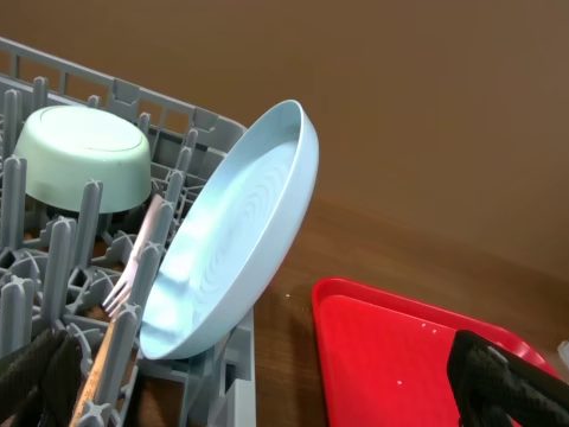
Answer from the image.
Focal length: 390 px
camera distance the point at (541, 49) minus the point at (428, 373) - 176mm
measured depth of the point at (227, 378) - 194mm
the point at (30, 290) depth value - 173mm
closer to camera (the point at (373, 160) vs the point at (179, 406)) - the point at (179, 406)
